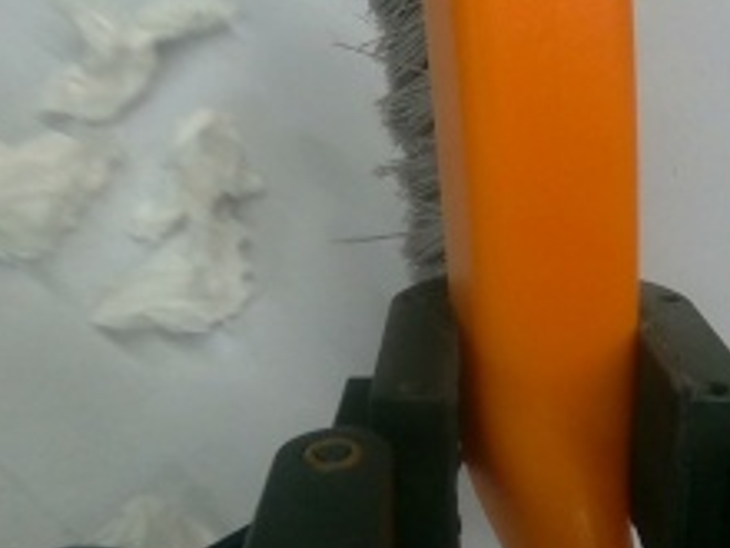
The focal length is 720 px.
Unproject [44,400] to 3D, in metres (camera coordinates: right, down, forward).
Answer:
(-0.079, 0.032, 0.192)

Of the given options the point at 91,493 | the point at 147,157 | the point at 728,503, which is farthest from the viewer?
the point at 147,157

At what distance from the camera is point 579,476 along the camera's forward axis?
86 mm

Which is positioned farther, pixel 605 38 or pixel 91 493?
pixel 91 493

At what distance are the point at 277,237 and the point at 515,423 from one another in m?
0.123

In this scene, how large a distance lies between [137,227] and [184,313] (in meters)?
0.027

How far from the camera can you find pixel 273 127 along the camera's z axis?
20.8 cm

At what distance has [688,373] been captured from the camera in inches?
2.94

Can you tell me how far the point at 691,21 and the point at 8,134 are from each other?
0.652 feet

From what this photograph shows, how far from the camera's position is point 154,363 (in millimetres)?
192

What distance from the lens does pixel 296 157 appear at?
0.205 m

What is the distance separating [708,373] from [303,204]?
5.54 inches

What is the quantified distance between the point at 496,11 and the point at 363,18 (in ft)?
0.479

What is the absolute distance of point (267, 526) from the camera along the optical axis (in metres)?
0.062

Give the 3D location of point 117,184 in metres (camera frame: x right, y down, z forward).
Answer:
(-0.065, -0.024, 0.206)

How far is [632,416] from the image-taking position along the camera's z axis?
0.086m

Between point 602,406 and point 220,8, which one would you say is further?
point 220,8

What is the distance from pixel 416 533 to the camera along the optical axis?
7.8 centimetres

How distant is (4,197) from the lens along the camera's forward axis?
203 mm

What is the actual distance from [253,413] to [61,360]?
0.168 ft

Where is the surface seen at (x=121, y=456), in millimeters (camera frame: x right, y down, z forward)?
(-59, 45, 186)

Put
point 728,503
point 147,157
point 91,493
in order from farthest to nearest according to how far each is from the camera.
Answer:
point 147,157, point 91,493, point 728,503
